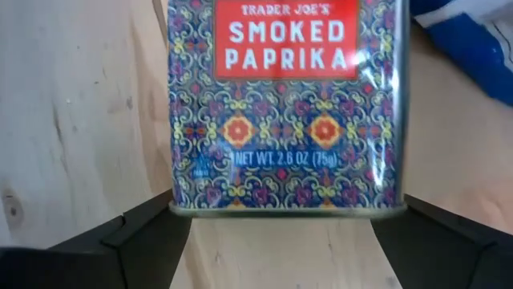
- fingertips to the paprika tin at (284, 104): 0.054 m
